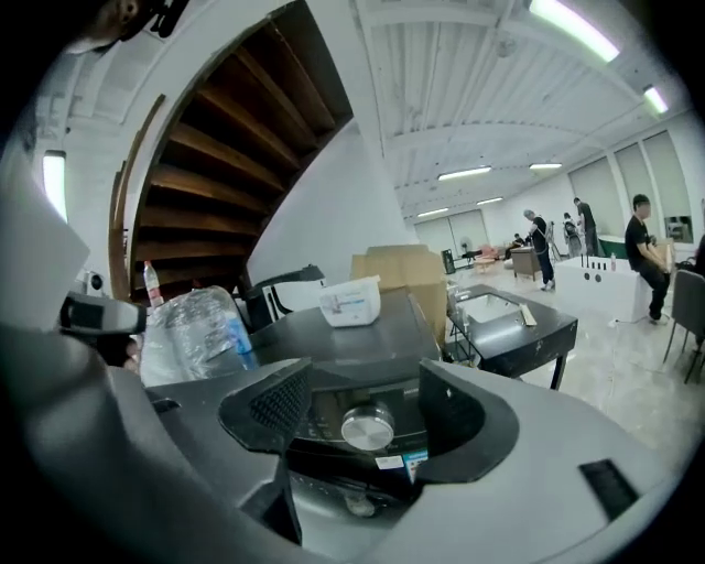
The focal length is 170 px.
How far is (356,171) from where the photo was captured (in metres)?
1.520

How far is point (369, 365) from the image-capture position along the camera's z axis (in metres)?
0.210

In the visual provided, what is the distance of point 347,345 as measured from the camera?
0.956ft

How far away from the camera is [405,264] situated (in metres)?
0.970

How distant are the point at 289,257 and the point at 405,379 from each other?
177.2cm

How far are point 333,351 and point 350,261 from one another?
1433 millimetres

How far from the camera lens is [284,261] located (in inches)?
67.47

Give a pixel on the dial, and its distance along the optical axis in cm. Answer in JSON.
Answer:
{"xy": [366, 426], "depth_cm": 15.6}

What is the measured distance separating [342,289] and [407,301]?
0.678 ft

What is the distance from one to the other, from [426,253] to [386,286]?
35.6 cm

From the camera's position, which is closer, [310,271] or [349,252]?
[310,271]

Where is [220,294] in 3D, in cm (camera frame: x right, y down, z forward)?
(-72.5, 7.5, 72.0)

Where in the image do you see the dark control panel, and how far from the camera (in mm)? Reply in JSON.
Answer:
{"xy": [322, 411], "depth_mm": 181}

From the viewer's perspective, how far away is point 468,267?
5.187 meters

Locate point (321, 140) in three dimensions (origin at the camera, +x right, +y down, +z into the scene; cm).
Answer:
(-38.5, -140.4, 135.3)

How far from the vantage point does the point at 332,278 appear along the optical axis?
1702mm

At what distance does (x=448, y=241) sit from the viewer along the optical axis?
4.810m

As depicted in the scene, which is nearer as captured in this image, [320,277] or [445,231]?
[320,277]
